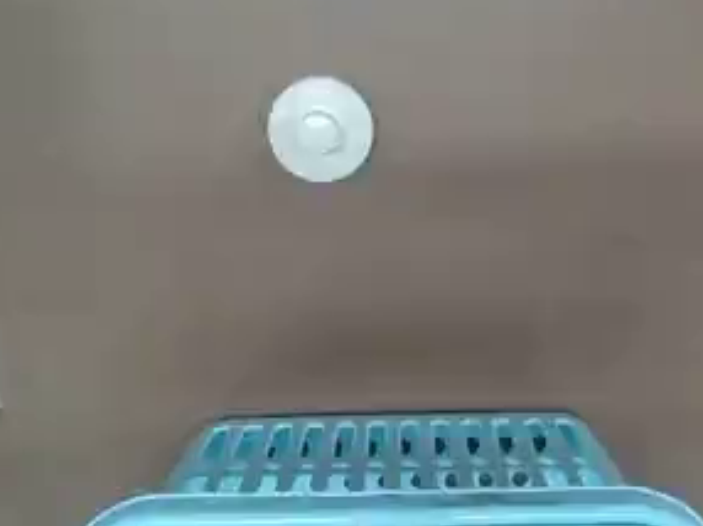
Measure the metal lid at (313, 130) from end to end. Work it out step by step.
Actual size ≈ 6.2 cm
Edges: (266, 130), (374, 130)
Size in pixels = 374 − 266 = 108 px
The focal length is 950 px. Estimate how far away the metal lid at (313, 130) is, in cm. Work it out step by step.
Depth = focal length × actual size / size in pixels = 950 × 6.2 / 108 = 54.5 cm
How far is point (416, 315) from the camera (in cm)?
58.5
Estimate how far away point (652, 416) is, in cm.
60.9
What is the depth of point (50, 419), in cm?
60.0
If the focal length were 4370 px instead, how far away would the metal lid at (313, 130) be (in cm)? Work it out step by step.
Depth = focal length × actual size / size in pixels = 4370 × 6.2 / 108 = 250.9 cm
